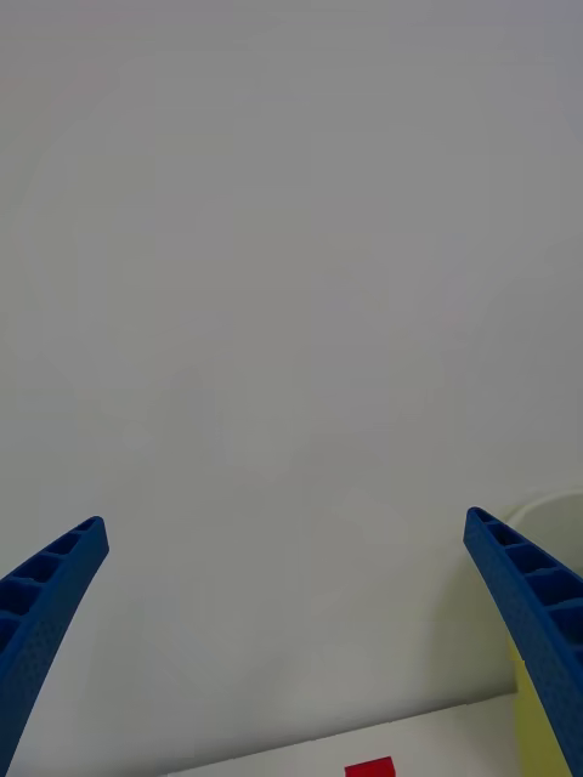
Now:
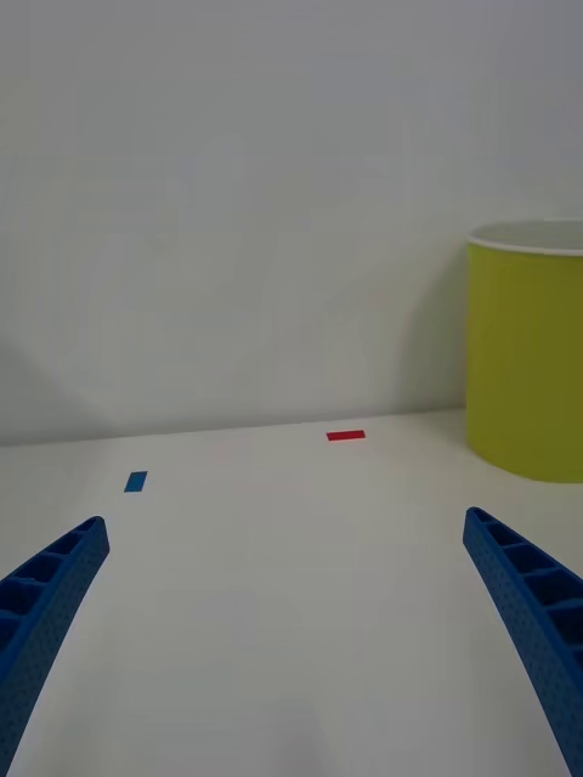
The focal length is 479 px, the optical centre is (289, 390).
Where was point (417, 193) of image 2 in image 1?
[432, 481]
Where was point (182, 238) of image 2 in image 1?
[134, 568]
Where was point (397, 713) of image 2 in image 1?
out of view
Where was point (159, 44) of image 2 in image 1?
[73, 370]
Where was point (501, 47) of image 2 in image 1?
[526, 318]
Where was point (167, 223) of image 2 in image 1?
[111, 555]
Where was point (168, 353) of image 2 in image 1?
[131, 683]
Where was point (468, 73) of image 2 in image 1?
[487, 349]
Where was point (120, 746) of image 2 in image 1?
out of view
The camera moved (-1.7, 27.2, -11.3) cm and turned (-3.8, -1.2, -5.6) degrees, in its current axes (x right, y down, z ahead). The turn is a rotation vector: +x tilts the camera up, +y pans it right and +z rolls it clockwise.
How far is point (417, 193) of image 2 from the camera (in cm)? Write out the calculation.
Same point in image 1: (432, 481)
Lens distortion: small
Without the rotation = (432, 481) rotated by (3.8, 1.2, 5.6) degrees = (433, 463)
Shift in y = 463 - 193 = 270 px
Pixels from centre = 463 - 390 = 73 px
Depth = (focal length * move down - pixels from centre * move ahead) / shift = (479 * 27.2 - 73 * (-11.3)) / 270 = (13028.8 - (-824.9)) / 270 = 13853.7 / 270 = 51.3 cm
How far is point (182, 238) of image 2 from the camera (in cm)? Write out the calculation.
Same point in image 1: (134, 568)
Lens distortion: small
Without the rotation = (134, 568) rotated by (3.8, 1.2, 5.6) degrees = (133, 517)
Shift in y = 517 - 238 = 279 px
Pixels from centre = 517 - 390 = 127 px
Depth = (focal length * move down - pixels from centre * move ahead) / shift = (479 * 27.2 - 127 * (-11.3)) / 279 = (13028.8 - (-1435.1)) / 279 = 14463.9 / 279 = 51.8 cm
